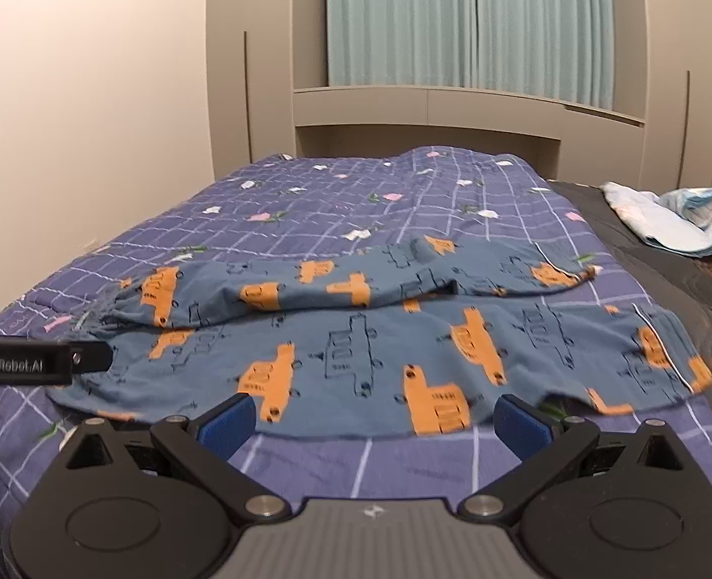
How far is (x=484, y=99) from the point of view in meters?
1.57

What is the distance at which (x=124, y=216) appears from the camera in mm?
1470

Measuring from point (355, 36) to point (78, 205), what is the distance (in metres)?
1.83

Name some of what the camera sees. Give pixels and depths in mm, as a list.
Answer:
- bed (321, 200): 802 mm
- pants (371, 331): 333 mm
- pale cloth (682, 220): 727 mm

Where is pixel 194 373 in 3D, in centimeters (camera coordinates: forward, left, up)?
(30.2, 14.3, -7.3)

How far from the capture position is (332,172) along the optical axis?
113.8 cm

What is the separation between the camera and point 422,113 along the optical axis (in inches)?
66.20

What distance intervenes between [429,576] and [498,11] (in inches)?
97.94

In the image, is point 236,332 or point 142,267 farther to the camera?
point 142,267

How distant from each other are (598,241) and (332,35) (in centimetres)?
218.9

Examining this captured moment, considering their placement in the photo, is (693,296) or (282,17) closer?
(693,296)

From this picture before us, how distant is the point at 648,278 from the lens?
1.664ft

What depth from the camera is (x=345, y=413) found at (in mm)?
252

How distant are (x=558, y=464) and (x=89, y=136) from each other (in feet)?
5.79

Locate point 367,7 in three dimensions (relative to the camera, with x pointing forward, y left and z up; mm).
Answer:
(1836, -47, 1768)

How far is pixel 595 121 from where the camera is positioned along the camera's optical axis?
1.44m

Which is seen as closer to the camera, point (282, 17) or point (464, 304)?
point (464, 304)

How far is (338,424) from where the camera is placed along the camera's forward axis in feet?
0.79
